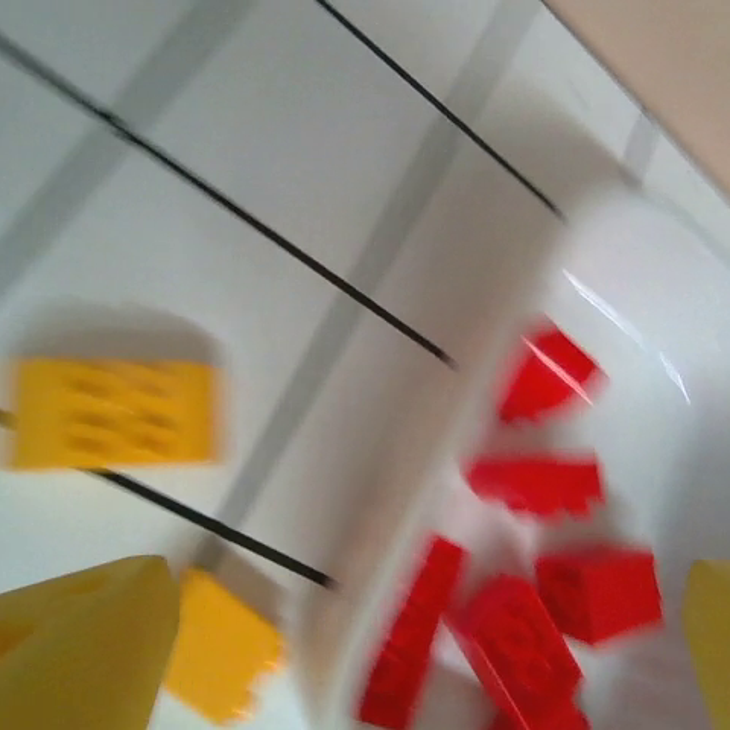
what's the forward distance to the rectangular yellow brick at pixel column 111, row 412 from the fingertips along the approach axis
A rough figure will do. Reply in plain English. Moving straight along its axis, the tool tip reaches the level of the rectangular yellow brick at pixel column 111, row 412 after 0.08 metres.
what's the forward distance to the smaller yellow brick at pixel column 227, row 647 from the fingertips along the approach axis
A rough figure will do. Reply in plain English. Moving straight along its axis, the tool tip reaches the level of the smaller yellow brick at pixel column 227, row 647 after 0.06 metres.
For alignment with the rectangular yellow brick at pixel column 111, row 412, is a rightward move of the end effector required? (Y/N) N.
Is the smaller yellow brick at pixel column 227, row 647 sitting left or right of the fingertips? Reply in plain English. Compared with the jaws, the smaller yellow brick at pixel column 227, row 647 is off to the left.
